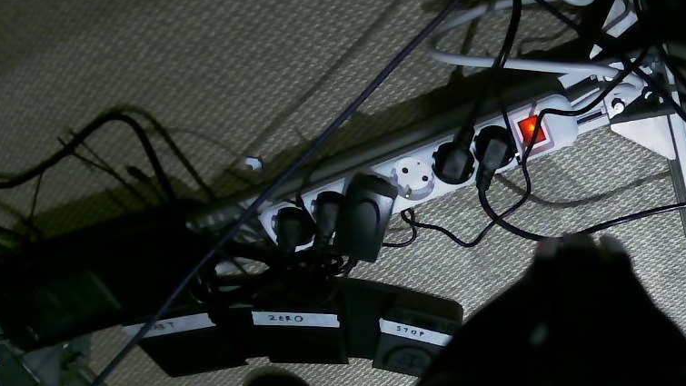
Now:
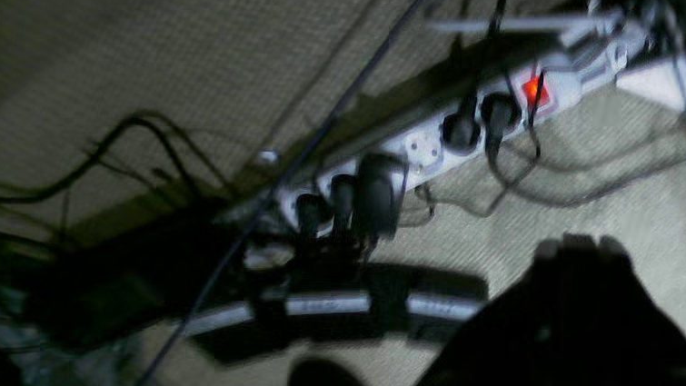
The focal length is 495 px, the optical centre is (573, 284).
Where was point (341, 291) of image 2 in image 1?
[312, 307]
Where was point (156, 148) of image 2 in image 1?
[134, 144]
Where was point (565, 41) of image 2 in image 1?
[565, 83]
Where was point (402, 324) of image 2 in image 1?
[372, 344]
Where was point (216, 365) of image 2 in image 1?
[167, 372]
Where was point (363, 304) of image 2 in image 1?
[334, 320]
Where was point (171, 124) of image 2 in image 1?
[153, 122]
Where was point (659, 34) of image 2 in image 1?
[656, 87]
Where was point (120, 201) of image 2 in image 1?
[89, 193]
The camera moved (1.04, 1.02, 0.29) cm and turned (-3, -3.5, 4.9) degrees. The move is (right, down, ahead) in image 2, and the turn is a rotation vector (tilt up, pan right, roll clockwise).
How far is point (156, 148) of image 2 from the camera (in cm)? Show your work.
In image 1: (134, 144)
Lens distortion: too large to triangulate
Depth by eye ~ 51.7 cm
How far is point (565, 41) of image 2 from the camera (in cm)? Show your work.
In image 1: (565, 83)
Lens distortion: small
Without the rotation = (565, 83) rotated by (3, 3.5, -4.9) degrees = (577, 52)
Parallax in x = 577 - 565 = 12 px
Pixels from centre = 577 - 573 = 4 px
Depth = (focal length * move right - pixels from centre * move ahead) / parallax = (495 * 1.04 - 4 * 0.29) / 12 = (514.8 - 1.16) / 12 = 513.64 / 12 = 42.8 cm
